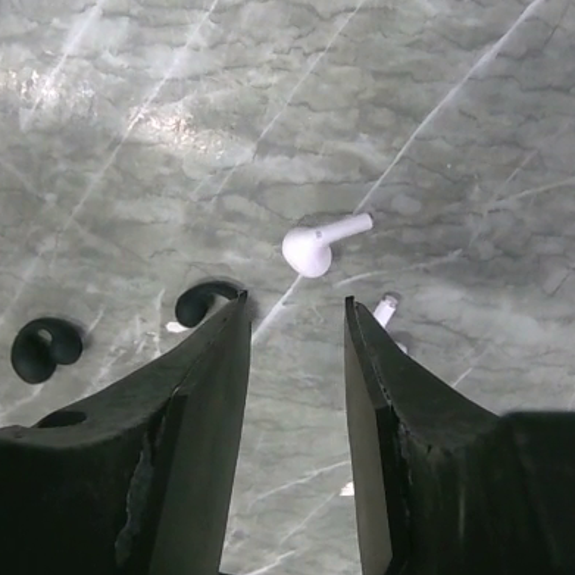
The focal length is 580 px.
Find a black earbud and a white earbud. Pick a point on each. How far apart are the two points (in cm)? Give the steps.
Black earbud: pixel (47, 343), depth ≈ 22.1 cm
White earbud: pixel (306, 246), depth ≈ 20.3 cm
Difference in the image plane ≈ 10.6 cm
Depth difference = 22.1 − 20.3 = 1.8 cm
Distance = √(difference in the image plane² + depth difference²) = √(10.6² + 1.8²) = 10.8 cm
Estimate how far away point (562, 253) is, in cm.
20.1
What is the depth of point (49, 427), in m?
0.069
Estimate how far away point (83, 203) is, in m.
0.202
